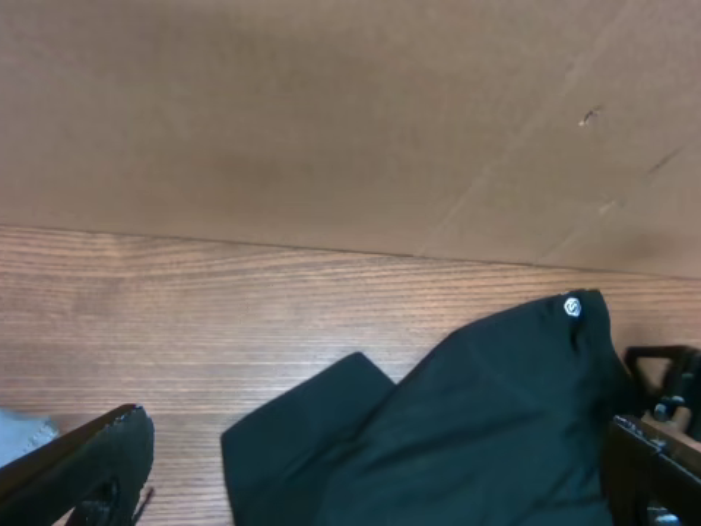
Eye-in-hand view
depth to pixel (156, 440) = 15.4 inches.
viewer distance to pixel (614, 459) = 3.5 inches.
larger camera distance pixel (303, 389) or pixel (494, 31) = Pixel (303, 389).
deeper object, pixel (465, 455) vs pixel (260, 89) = Pixel (465, 455).
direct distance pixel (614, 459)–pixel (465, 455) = 14.7 inches.
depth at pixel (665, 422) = 14.8 inches.
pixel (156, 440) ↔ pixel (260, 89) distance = 11.3 inches.
